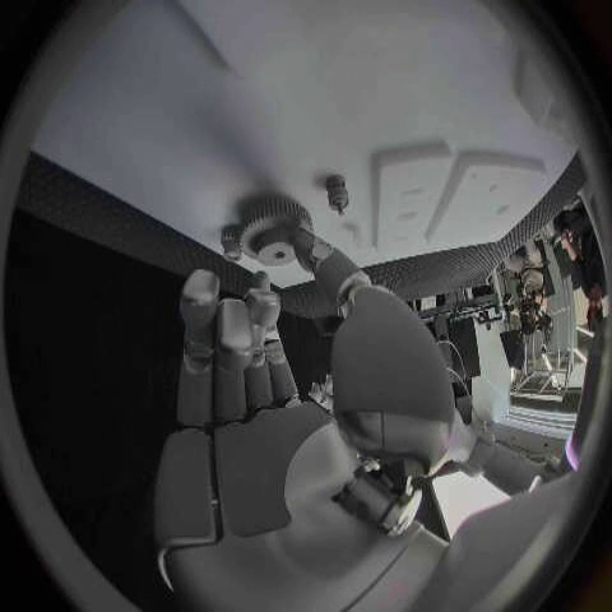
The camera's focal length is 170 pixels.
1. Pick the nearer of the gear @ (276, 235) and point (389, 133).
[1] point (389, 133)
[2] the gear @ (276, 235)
1
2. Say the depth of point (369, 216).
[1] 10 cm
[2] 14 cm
2
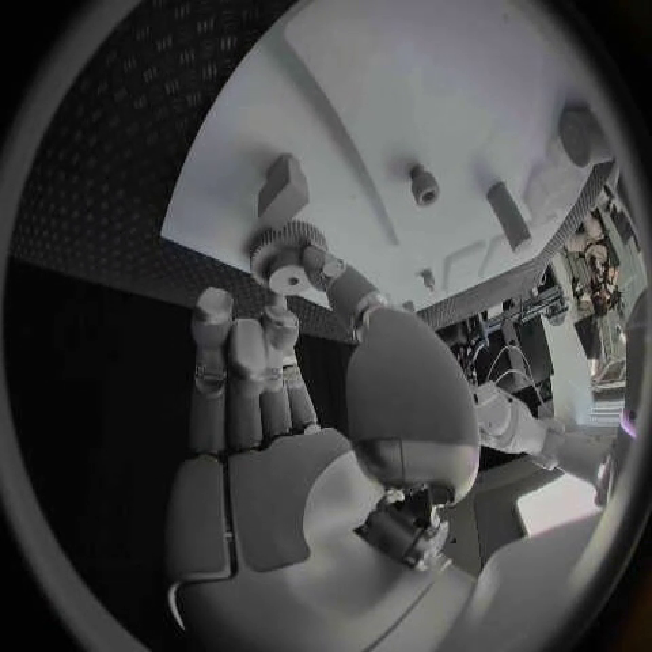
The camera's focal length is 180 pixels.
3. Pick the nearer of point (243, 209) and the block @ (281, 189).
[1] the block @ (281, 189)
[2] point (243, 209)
1
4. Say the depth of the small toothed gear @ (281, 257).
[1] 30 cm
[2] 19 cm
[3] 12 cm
3
